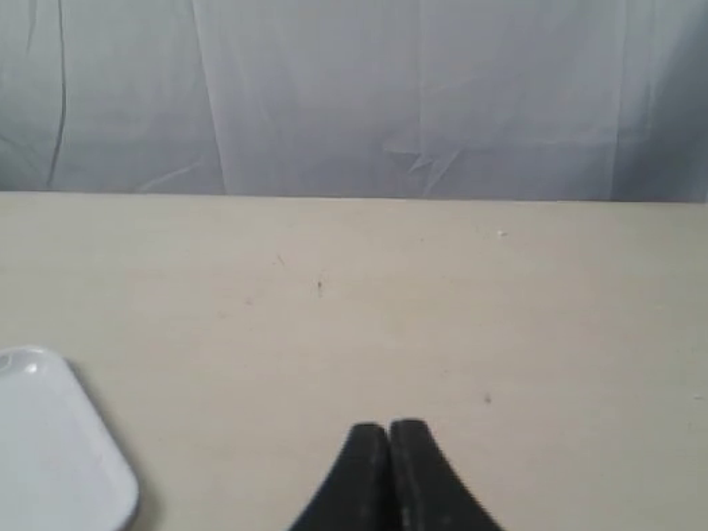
How far forward until the jaws are level with the white tray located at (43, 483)? Measure in millimetres.
Answer: 197 millimeters
In the photo, does the white tray appear to the left of the hand?
Answer: yes
